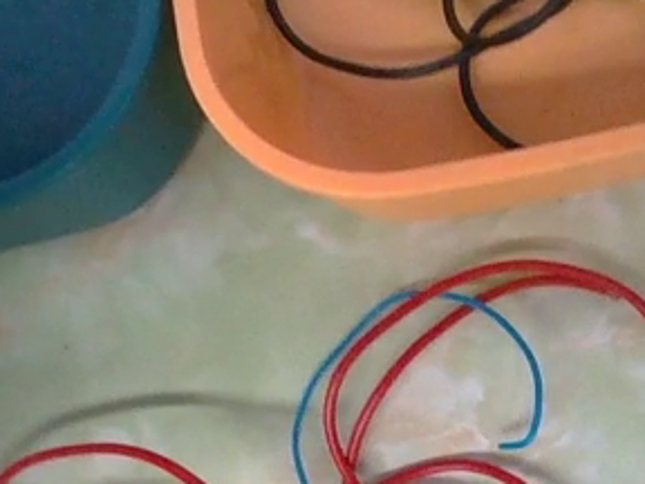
> Say the depth of the spot at pixel (160, 240). Round it. Use a full sentence.
Relative to the camera, the spot at pixel (160, 240) sits at a depth of 11 inches.
> At what distance from the camera does the spot at pixel (431, 317) appear? Round it. Use a full sentence.
Looking through the camera, the spot at pixel (431, 317) is about 10 inches away.
> Length of the straight line joining the spot at pixel (236, 79) and the spot at pixel (160, 240)? Round it. Use a full sentence.
The distance separating the spot at pixel (236, 79) and the spot at pixel (160, 240) is roughly 3 inches.
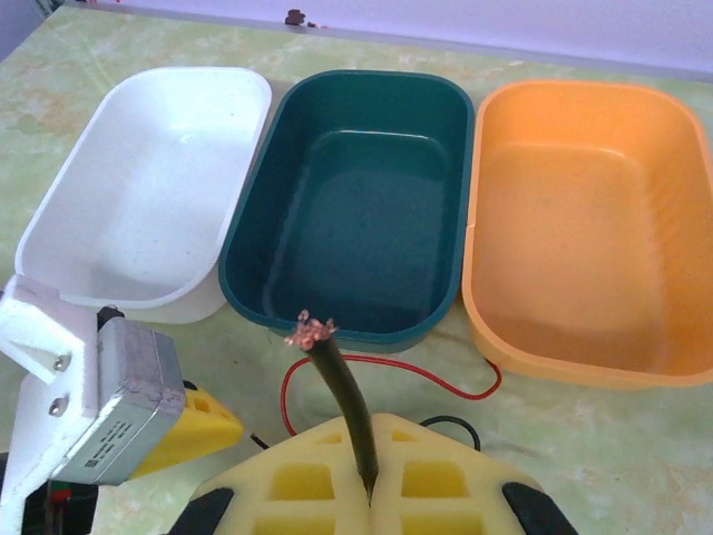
> Say the depth of the spot at pixel (31, 55). Round it. Use a full sentence.
Relative to the camera, the spot at pixel (31, 55) sits at a depth of 22 inches.
> At what distance from the camera does the spot at pixel (589, 188) appear? Round it. Use a full sentence.
Looking through the camera, the spot at pixel (589, 188) is about 15 inches away.
> Length of the straight line joining the spot at pixel (626, 171) and the spot at pixel (210, 166)? Round it. Use a full sentence.
The distance separating the spot at pixel (626, 171) and the spot at pixel (210, 166) is roughly 15 inches.
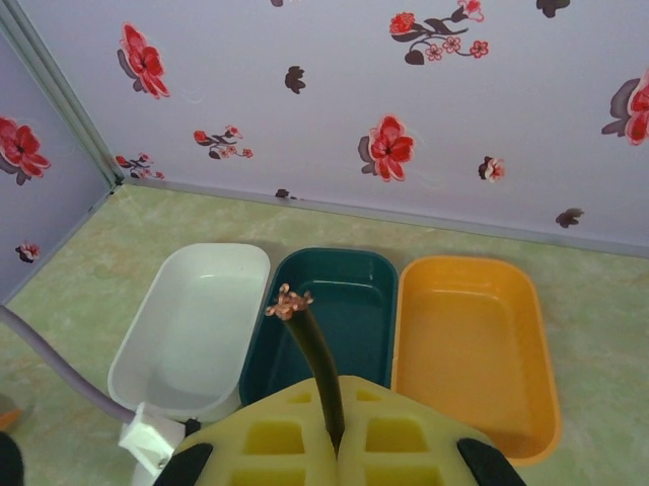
> Say the depth of the spot at pixel (156, 268). Round it. Use a full sentence.
Relative to the camera, the spot at pixel (156, 268) sits at a depth of 26 inches.
> At what distance from the camera does the spot at pixel (96, 224) appear? Round it. Use a full sentence.
Looking through the camera, the spot at pixel (96, 224) is about 29 inches away.
> Length of the straight line joining the spot at pixel (309, 255) and the spot at pixel (490, 95)? Round it. Use a full sentence.
The distance separating the spot at pixel (309, 255) and the spot at pixel (490, 95) is roughly 13 inches.
